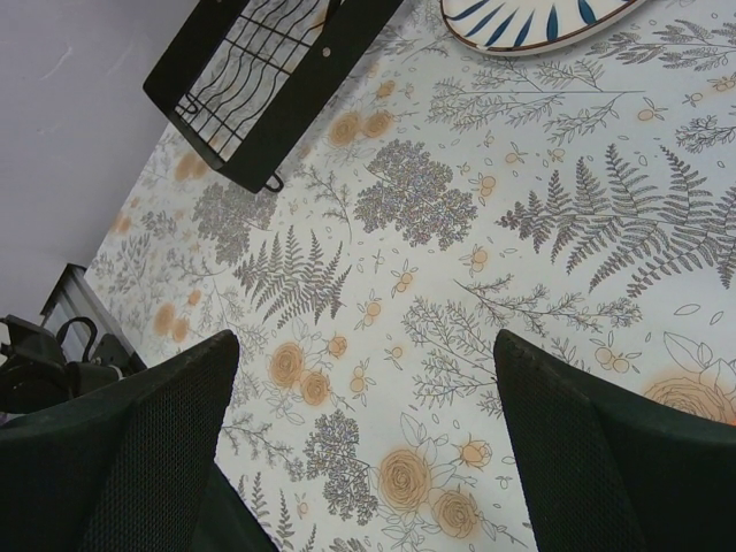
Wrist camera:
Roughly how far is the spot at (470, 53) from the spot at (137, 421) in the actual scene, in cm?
40.2 cm
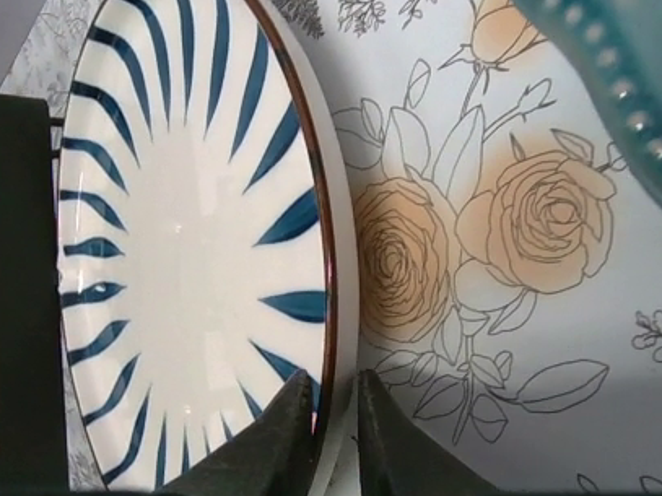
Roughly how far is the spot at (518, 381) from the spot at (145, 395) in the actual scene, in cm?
17.5 cm
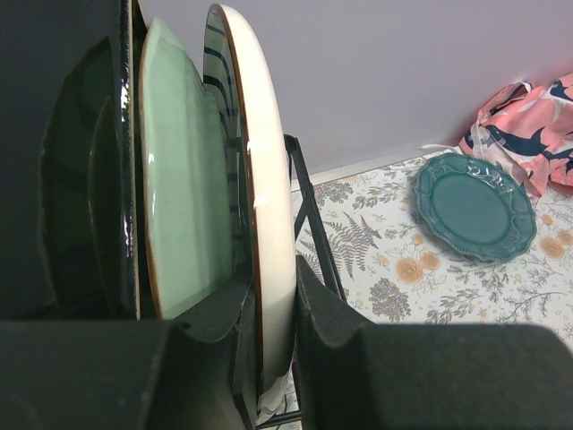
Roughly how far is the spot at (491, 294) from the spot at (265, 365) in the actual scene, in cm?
52.5 cm
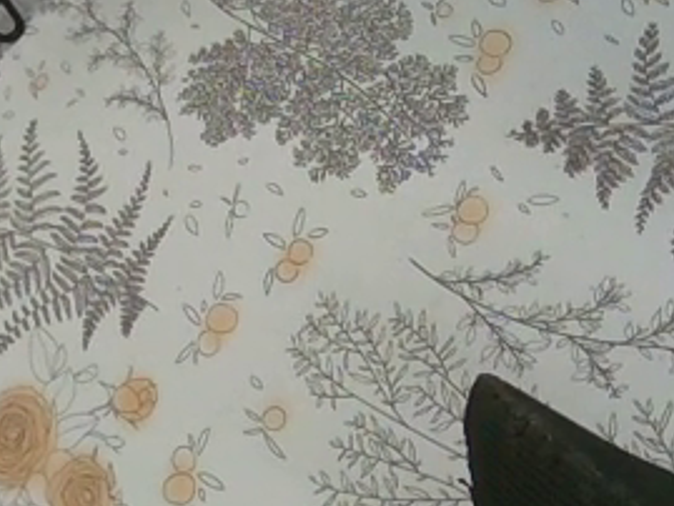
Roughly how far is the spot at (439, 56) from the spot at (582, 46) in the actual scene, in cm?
4.7 cm
